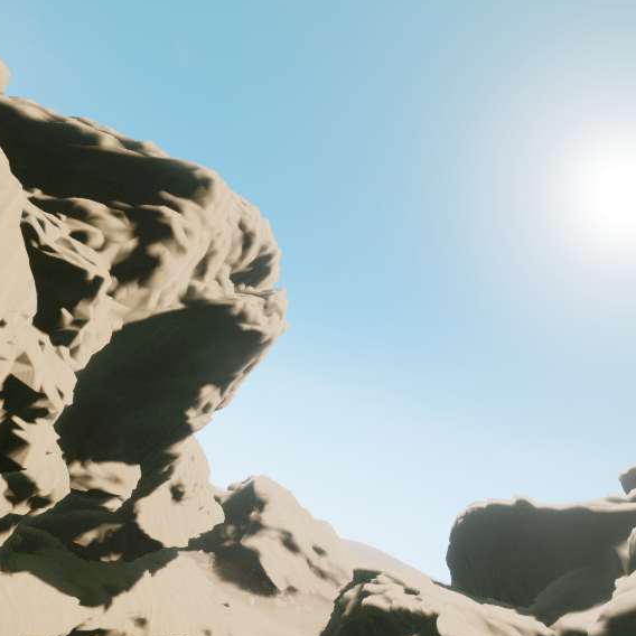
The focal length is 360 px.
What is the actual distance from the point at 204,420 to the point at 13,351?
87.4 feet

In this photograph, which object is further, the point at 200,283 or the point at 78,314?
the point at 200,283

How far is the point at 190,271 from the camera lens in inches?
1197

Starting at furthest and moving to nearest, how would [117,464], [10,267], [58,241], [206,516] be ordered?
1. [206,516]
2. [117,464]
3. [58,241]
4. [10,267]

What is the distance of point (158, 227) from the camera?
25.0m

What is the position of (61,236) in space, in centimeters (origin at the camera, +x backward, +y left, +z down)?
(-1691, 1229, -390)

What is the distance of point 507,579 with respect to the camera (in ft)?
141

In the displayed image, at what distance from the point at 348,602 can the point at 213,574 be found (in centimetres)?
5372

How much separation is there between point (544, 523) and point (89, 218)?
2206 inches

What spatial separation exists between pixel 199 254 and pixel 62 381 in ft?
49.5

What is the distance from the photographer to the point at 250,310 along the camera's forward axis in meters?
35.1

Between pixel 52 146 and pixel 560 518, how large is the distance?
60.1 m

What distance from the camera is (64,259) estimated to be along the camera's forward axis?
15.9 metres

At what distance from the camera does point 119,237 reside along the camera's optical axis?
2245cm

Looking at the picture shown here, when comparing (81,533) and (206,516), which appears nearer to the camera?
(81,533)

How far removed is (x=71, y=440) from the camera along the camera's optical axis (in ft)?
96.9

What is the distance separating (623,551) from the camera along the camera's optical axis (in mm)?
33313

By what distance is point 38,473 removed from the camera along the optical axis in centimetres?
2292

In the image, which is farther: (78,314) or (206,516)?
(206,516)

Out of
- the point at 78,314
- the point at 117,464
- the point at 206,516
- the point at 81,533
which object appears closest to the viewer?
the point at 78,314

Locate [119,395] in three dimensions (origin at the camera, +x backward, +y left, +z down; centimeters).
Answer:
(-3232, 1812, 702)

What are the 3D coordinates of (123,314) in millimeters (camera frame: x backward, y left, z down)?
(-25521, 13989, -324)

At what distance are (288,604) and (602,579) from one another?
6184 centimetres
